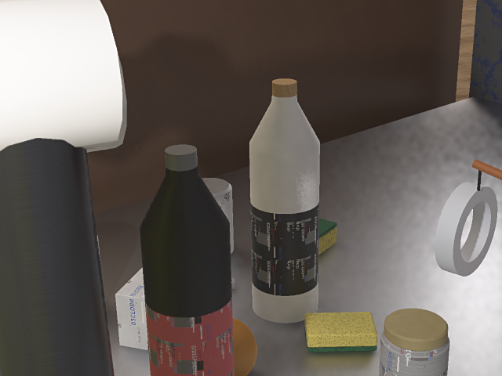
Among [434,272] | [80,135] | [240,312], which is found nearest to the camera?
[80,135]

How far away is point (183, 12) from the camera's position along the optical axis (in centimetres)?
151.5

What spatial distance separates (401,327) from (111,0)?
0.802 m

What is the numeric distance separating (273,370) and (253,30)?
83.0 cm

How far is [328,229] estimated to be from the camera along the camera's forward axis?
1.277 metres

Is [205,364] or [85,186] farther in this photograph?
[205,364]

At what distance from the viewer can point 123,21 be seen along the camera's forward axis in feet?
4.723

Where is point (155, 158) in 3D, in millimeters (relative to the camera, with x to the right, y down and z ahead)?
(-178, -55, 1565)

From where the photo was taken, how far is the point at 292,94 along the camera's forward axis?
100.9 cm

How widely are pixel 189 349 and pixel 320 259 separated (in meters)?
0.470

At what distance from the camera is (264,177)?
1023mm

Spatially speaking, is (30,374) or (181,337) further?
(181,337)

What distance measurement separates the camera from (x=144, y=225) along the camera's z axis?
2.631 feet

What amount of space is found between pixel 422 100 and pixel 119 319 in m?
1.224

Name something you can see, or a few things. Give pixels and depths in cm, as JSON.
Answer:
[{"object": "jar", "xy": [414, 344], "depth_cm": 87.4}]

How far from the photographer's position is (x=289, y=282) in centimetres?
106.8

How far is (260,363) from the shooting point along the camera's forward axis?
3.296ft

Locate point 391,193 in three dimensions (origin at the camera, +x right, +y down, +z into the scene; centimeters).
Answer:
(24.9, 1.0, 149.2)
